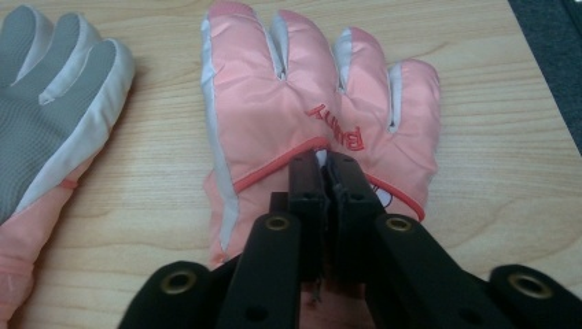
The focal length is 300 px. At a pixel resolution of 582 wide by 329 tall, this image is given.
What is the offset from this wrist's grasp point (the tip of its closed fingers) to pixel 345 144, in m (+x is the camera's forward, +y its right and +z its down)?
(0.007, 0.013, -0.014)

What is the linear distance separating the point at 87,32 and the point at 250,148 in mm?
141

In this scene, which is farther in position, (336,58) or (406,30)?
(406,30)

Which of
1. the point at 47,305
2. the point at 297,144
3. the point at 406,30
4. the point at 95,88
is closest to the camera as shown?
the point at 297,144

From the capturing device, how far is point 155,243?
0.457 feet

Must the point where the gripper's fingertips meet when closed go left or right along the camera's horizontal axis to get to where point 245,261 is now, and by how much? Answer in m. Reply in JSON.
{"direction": "left", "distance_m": 0.018}

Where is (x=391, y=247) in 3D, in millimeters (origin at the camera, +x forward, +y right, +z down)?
(62, 21, 17)

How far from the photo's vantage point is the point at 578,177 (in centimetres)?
13.0

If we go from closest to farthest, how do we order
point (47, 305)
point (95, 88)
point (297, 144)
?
point (297, 144) < point (47, 305) < point (95, 88)

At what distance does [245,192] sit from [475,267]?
97mm

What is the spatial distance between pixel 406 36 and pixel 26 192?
0.211 m

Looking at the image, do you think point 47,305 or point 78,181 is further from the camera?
point 78,181

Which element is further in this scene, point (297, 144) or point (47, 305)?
point (47, 305)

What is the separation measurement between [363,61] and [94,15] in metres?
0.208

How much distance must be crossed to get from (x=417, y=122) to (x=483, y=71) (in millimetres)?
72

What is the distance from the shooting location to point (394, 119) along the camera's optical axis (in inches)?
4.96

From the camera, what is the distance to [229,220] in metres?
0.105

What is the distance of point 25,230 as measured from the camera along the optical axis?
130mm

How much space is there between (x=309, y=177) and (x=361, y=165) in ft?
0.113

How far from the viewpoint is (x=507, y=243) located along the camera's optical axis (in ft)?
0.402

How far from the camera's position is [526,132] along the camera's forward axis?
14.2cm

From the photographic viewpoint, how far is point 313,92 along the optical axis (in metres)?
0.120

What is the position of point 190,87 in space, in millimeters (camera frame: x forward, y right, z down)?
(179, -60, -46)

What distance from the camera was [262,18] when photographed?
19.8 cm

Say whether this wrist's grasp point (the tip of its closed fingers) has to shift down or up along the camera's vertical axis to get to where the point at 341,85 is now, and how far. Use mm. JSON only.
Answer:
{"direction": "up", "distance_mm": 42}

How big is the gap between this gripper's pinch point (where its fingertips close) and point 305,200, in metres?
0.036

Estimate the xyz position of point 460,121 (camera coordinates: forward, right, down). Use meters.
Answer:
(0.149, 0.085, -0.021)
